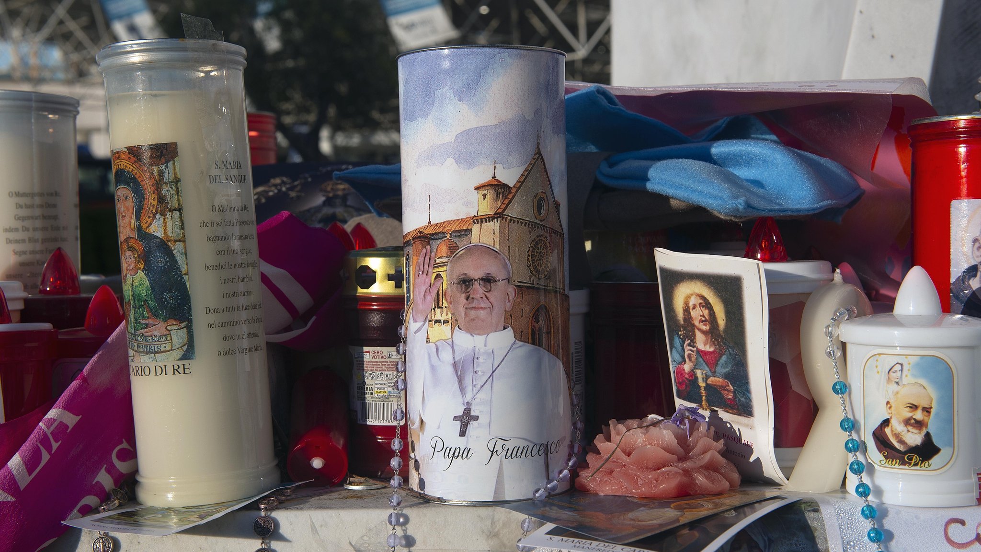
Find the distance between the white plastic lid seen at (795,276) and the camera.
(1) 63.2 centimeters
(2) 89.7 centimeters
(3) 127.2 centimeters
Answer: 1
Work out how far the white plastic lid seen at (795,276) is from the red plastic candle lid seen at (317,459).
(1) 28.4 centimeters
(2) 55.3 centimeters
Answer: 1
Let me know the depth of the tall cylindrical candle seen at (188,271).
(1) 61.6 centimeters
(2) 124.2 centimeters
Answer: 1
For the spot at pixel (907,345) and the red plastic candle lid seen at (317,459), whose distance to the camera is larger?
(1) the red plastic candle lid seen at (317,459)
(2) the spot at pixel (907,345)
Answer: 1
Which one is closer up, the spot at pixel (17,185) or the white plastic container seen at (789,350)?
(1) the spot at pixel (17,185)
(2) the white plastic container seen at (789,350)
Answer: 2
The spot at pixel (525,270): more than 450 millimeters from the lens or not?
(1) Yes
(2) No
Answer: 1
